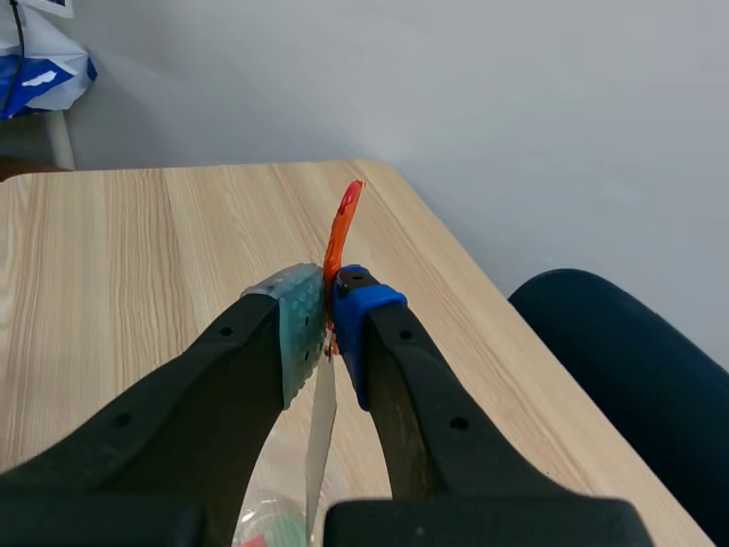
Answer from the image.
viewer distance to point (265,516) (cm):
35
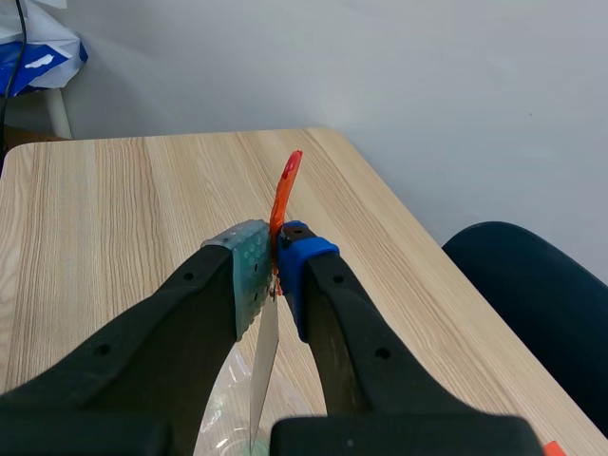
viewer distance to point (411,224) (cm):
62
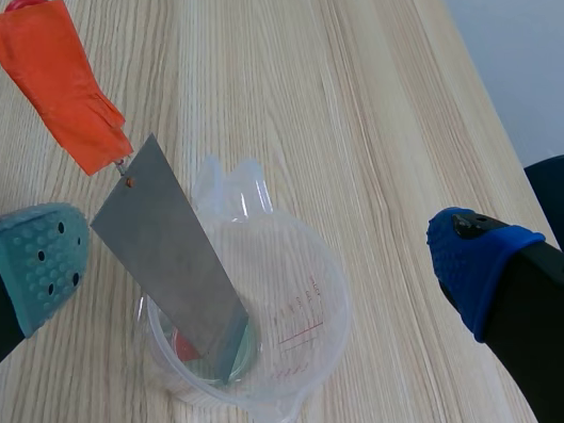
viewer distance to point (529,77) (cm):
66
